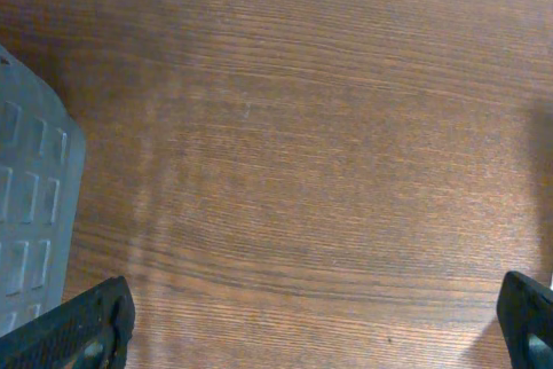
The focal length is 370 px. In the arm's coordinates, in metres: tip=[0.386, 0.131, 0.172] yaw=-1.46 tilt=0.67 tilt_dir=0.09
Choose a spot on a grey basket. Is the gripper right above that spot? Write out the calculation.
Grey basket: pixel (17, 143)
Where the gripper would land: (311, 262)
Gap right in the image ≈ -0.161 m
Gap up in the image ≈ 0.064 m
Image right, in the arm's axes = (cos(yaw), sin(yaw)) = (cos(-1.46), sin(-1.46)) = (0.111, -0.994)
Image up, in the arm's axes = (-sin(yaw), cos(yaw)) = (0.994, 0.111)
Move = gap right · image right + gap up · image up = -0.161 · (0.111, -0.994) + 0.064 · (0.994, 0.111) = (0.046, 0.167) m
New position = tip + move = (0.386, 0.131) + (0.046, 0.167) = (0.432, 0.298) m
Distance to move = √(0.046² + 0.167²) = 0.173 m
Lined up (within 0.02 m)? 0.173 ≥ 0.02, so no
